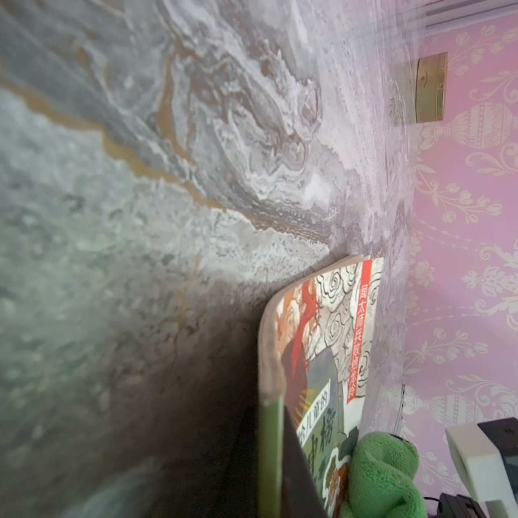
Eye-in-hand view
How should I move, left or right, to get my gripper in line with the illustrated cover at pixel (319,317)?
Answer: right
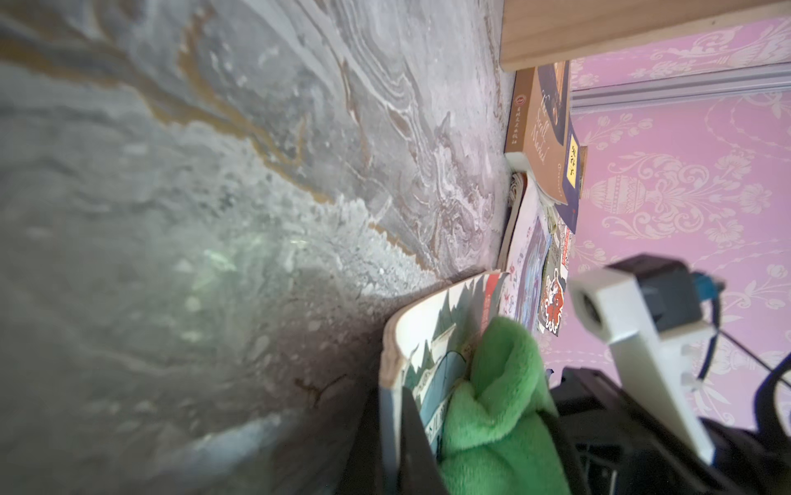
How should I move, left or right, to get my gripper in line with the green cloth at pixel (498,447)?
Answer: right
